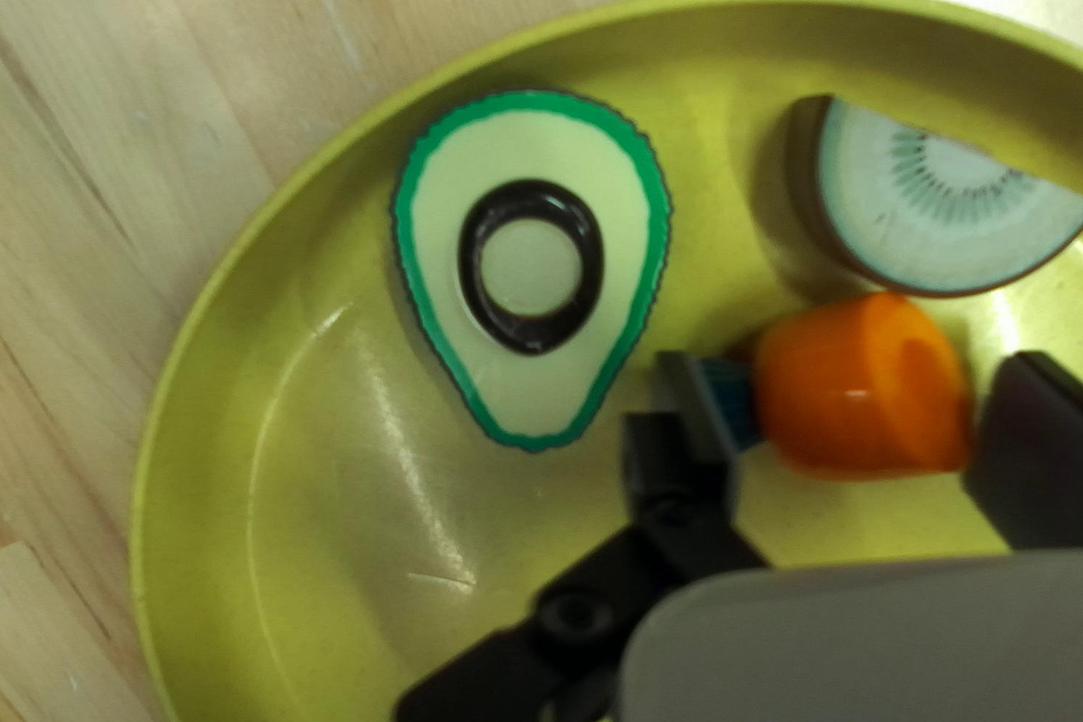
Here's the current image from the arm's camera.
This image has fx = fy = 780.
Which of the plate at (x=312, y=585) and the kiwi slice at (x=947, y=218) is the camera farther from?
the plate

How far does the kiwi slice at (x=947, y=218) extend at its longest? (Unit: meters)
0.044 meters

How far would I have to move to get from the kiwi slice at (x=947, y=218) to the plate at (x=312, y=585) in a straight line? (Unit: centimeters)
15.7 centimeters

